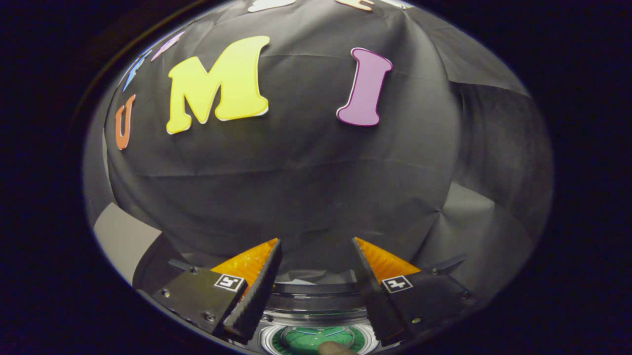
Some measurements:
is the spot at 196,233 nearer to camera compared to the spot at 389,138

no

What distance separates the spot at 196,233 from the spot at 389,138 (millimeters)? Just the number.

926

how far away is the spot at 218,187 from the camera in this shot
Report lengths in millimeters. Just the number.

448

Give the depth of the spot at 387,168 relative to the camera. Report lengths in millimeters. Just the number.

498

